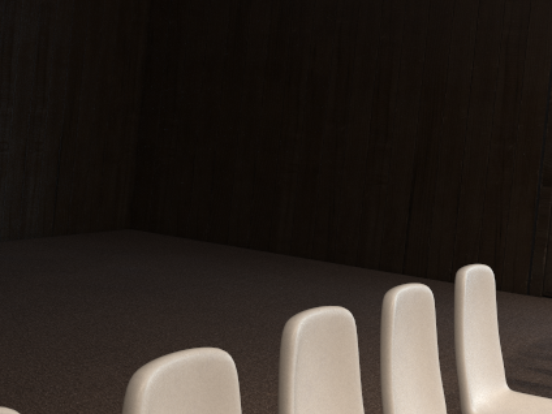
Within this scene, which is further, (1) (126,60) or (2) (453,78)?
(1) (126,60)

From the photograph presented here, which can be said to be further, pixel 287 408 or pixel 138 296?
pixel 138 296

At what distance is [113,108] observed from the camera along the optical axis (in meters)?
10.4

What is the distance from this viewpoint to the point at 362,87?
383 inches

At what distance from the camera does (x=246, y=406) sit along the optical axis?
513 cm

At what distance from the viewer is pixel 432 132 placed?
9.44 m

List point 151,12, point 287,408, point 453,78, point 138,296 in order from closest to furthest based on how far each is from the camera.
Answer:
point 287,408 → point 138,296 → point 453,78 → point 151,12

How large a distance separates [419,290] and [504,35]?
629cm

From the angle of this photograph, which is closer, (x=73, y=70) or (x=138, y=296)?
(x=138, y=296)

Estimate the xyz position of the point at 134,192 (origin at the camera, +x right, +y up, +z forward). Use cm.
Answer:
(-133, 15, 1086)

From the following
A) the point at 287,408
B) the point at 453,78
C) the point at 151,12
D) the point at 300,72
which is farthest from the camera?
the point at 151,12

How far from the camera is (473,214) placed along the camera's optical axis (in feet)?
30.5

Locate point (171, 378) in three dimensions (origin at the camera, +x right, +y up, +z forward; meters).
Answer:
(-0.18, -0.30, 2.06)

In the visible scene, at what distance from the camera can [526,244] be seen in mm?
9112

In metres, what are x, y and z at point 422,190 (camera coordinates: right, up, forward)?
(1.23, 0.14, 9.51)

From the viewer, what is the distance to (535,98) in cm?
902

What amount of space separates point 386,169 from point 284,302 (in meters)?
2.27

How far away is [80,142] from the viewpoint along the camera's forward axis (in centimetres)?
1004

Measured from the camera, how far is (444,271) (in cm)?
944

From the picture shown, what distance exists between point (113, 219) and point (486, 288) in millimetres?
7202

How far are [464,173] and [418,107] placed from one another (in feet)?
2.24

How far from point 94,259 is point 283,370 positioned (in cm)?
653

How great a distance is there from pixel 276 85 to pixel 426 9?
1.53 m
